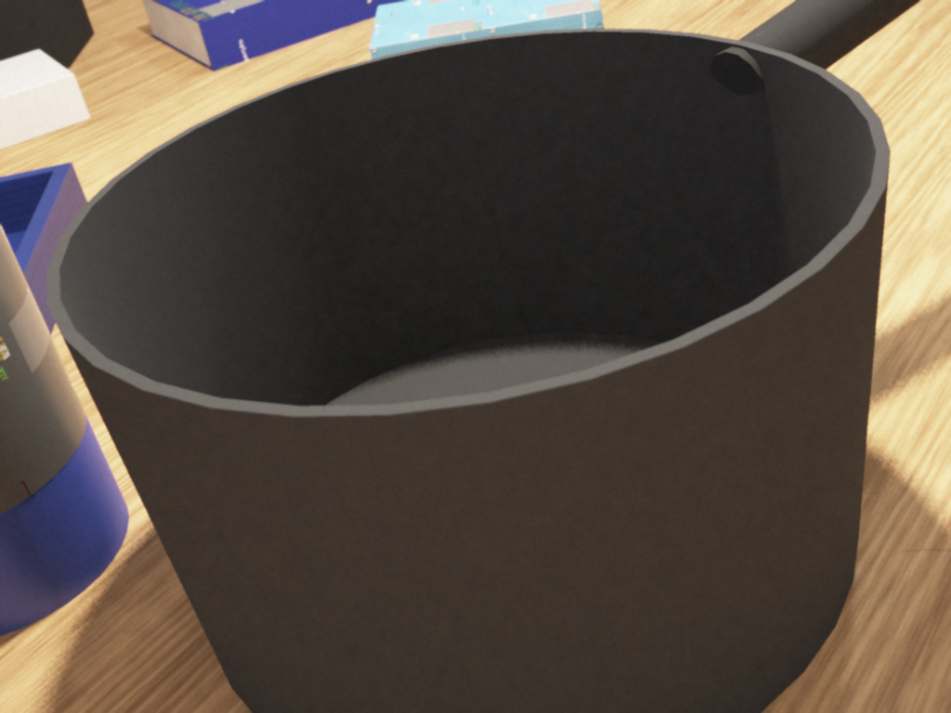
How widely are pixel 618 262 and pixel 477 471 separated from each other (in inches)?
7.85

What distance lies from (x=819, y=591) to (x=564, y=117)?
17.4cm

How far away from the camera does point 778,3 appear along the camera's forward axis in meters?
0.68

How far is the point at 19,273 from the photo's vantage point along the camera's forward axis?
12.10 inches

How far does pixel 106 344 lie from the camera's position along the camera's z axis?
275mm

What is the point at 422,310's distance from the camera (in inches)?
15.46

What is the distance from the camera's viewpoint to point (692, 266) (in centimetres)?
35.9

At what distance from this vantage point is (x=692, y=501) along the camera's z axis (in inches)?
8.14

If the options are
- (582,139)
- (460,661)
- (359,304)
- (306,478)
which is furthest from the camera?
(359,304)

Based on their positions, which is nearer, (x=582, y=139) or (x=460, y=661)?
(x=460, y=661)

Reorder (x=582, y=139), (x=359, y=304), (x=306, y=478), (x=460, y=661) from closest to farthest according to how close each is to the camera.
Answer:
(x=306, y=478) < (x=460, y=661) < (x=582, y=139) < (x=359, y=304)

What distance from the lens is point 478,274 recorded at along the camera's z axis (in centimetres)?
39.0

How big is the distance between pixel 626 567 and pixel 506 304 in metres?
0.20

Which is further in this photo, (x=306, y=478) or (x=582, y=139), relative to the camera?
(x=582, y=139)

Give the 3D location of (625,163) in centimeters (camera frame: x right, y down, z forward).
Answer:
(4.9, -6.3, 35.4)

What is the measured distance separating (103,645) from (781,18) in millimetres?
265

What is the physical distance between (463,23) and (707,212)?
0.805 feet

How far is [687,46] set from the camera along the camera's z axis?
31.9 cm

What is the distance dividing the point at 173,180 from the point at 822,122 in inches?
7.16

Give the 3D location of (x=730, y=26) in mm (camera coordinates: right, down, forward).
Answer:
(156, -202, 662)

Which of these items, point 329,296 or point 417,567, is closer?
point 417,567

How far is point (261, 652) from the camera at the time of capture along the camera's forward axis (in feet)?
0.80

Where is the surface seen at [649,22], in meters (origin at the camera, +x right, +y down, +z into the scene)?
(0.112, -0.214, 0.693)
